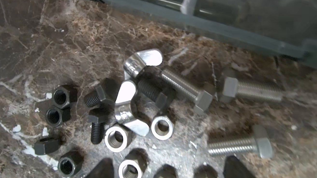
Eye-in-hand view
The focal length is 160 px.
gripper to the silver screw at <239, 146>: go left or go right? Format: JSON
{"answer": "right"}
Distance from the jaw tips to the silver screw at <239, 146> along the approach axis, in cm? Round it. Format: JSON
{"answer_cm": 4}
